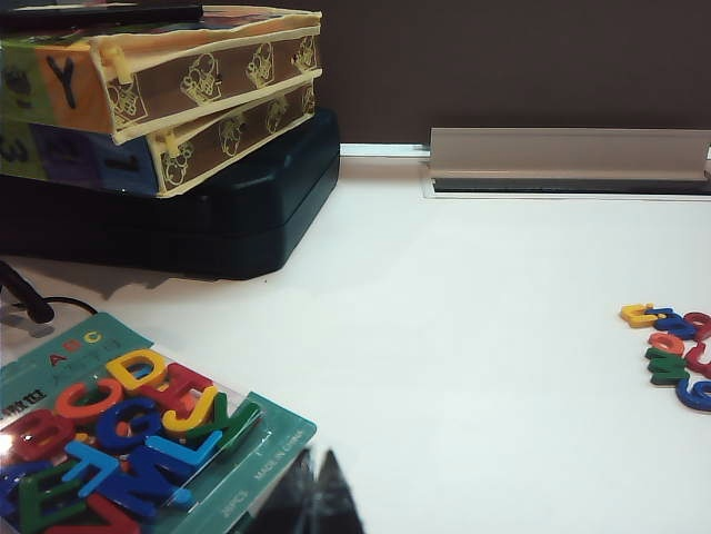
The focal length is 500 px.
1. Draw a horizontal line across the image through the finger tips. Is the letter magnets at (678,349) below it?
No.
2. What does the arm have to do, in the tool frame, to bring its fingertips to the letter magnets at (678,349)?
224 millimetres right; 140 millimetres down; 217 millimetres forward.
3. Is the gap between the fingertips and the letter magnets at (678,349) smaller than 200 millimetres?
No.
